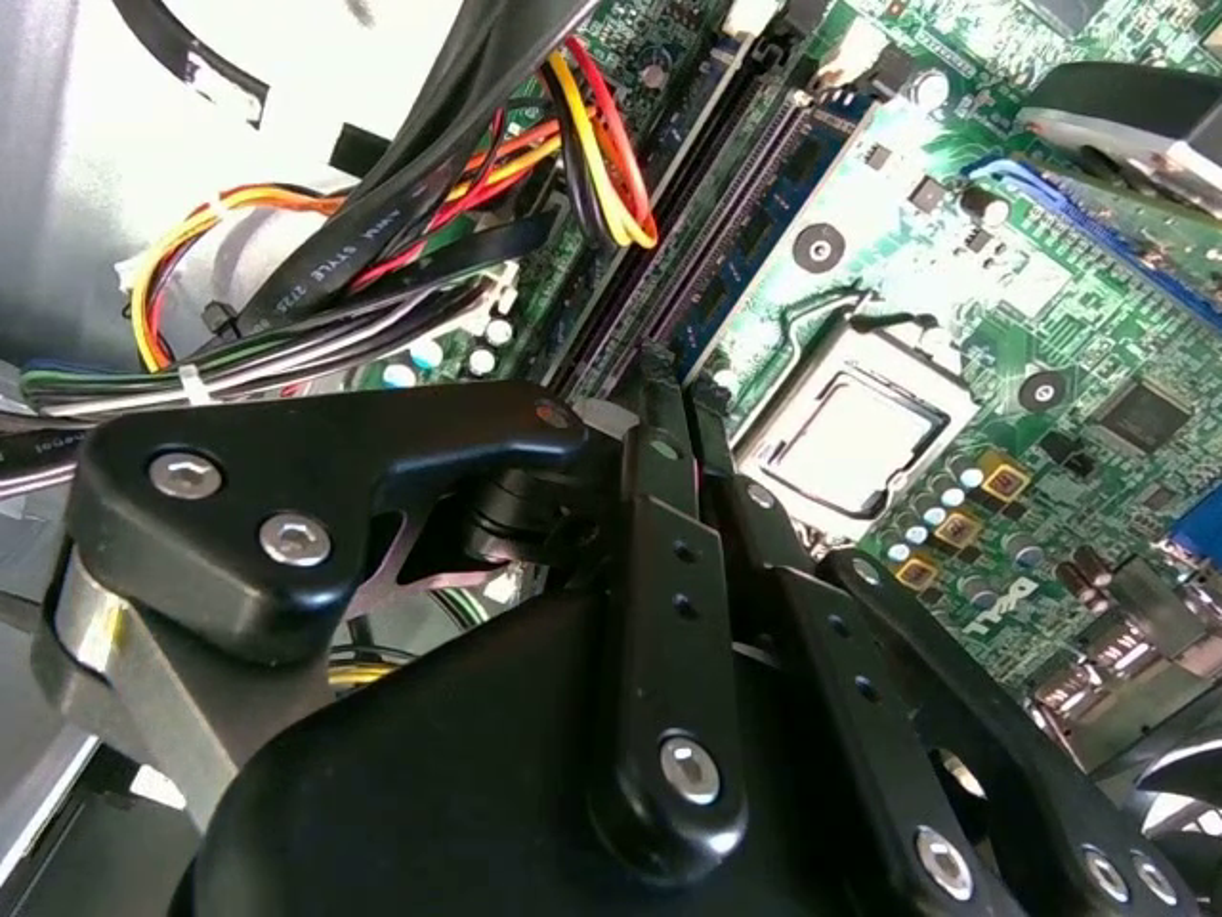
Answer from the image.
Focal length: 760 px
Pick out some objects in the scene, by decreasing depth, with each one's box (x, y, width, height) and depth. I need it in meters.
1. green motherboard: [716, 0, 506, 690]; 0.200 m
2. multicolored cable bundle: [130, 38, 529, 335]; 0.106 m

